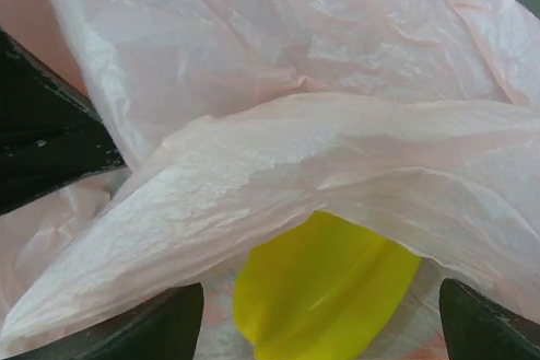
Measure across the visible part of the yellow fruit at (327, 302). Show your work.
Actual size ≈ 6.1 cm
Edges: (247, 262), (382, 330)
Apparent size = sqrt((382 - 247)^2 + (330 - 262)^2) = 151 px
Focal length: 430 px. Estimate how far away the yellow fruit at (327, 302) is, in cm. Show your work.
Distance from the camera = focal length * actual size / apparent size = 430 * 6.1 / 151 = 17.4 cm
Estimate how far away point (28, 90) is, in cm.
15.0
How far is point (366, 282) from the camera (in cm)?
16.6
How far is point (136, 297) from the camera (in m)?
0.120
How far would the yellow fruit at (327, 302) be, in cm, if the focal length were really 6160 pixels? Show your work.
Distance from the camera = focal length * actual size / apparent size = 6160 * 6.1 / 151 = 248.8 cm
